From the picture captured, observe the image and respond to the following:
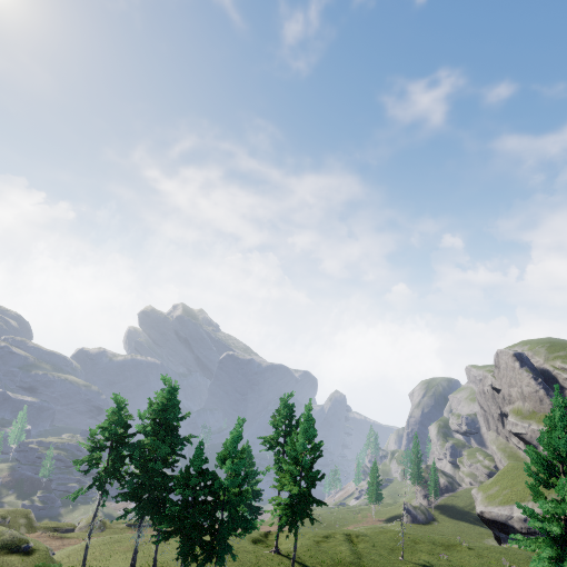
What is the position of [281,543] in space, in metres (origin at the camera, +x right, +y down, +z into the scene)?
(-0.13, 26.85, 35.89)

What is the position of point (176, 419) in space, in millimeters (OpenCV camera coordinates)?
(-8249, 10737, 27527)

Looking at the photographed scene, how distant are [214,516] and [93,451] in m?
10.9

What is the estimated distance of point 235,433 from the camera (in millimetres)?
25022

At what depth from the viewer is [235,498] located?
23.0 meters

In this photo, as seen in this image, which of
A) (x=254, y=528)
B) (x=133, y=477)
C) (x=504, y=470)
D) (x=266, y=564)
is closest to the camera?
(x=254, y=528)

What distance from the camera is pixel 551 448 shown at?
20.8 m

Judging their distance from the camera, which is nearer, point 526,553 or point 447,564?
point 447,564

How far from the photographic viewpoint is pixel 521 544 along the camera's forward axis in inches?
783

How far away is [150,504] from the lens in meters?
25.6

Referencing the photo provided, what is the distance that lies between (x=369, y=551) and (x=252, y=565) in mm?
12277

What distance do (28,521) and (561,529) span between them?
6499 centimetres

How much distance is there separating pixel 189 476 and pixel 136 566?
10291mm

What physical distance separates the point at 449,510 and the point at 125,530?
198 ft

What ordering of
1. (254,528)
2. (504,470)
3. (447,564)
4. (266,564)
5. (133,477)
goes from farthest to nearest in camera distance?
(504,470)
(447,564)
(266,564)
(133,477)
(254,528)

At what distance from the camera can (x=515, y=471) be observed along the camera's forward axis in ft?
171

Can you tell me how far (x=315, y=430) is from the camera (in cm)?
2948

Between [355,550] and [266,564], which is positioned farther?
[355,550]

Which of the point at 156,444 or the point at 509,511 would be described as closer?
the point at 156,444

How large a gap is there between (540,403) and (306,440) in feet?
184

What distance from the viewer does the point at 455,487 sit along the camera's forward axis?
254ft

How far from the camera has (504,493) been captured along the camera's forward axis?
47.9m

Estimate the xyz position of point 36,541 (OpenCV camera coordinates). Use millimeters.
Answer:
(-18744, 19842, 27183)
